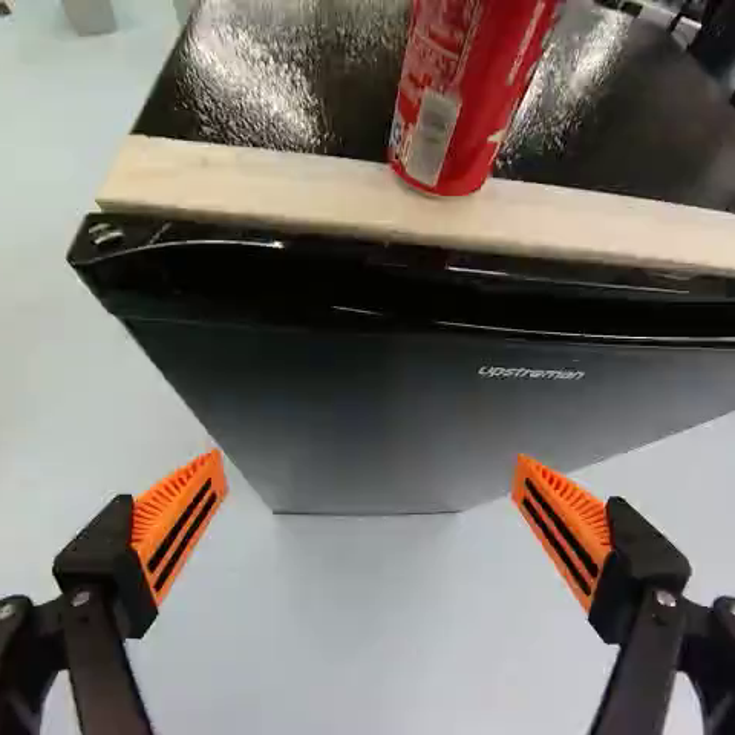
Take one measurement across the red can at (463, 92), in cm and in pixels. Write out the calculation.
True span ~ 5.4 cm
Edge pixels: (400, 81), (519, 102)
Span in the image = sqrt((519 - 400)**2 + (102 - 81)**2) = 121 px
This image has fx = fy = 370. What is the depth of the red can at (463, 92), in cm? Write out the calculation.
Distance from the camera = focal length * true span / span in the image = 370 * 5.4 / 121 = 16.5 cm
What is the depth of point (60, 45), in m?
1.591
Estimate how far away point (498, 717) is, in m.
0.750
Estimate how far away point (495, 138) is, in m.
0.173
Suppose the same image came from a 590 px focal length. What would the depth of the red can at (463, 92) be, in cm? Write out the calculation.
Distance from the camera = focal length * true span / span in the image = 590 * 5.4 / 121 = 26.3 cm
